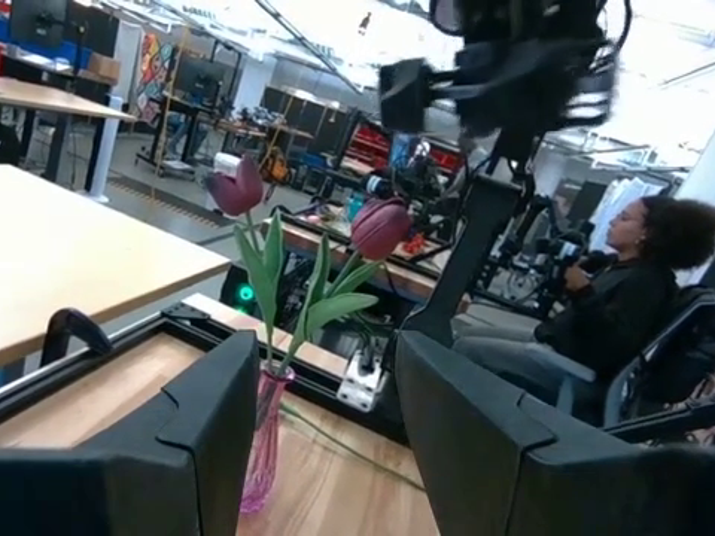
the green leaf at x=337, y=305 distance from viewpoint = 38.3 centimetres
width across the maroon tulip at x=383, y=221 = 4.6 centimetres
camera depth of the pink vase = 46.5 centimetres
